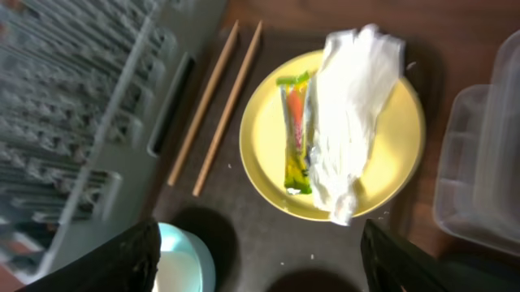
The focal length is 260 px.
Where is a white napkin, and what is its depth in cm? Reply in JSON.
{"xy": [358, 74], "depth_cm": 25.7}
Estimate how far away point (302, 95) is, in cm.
28.8
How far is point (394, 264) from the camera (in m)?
0.073
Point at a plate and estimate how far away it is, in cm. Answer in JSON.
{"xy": [396, 153], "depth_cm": 25.0}
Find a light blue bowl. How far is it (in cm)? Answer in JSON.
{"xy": [179, 242], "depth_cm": 28.4}
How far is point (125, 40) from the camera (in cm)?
45.6
